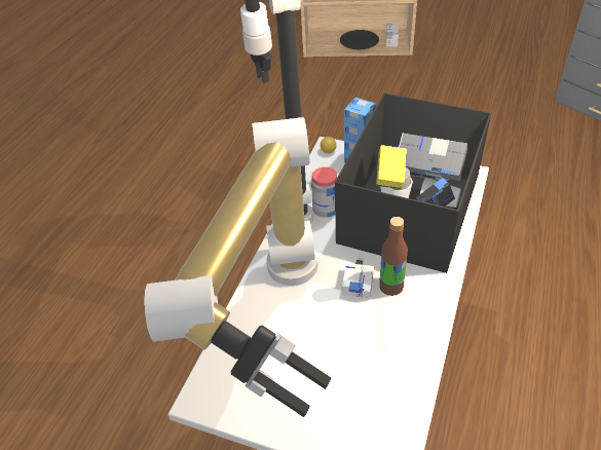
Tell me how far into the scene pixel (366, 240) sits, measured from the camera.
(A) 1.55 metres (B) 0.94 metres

(A) 1.55 metres

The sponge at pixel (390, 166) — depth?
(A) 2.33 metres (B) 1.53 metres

(B) 1.53 metres

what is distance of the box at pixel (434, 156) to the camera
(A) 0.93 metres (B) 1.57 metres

(B) 1.57 metres

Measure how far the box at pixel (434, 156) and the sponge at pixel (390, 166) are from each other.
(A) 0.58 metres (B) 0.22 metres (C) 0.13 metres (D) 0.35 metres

(C) 0.13 metres

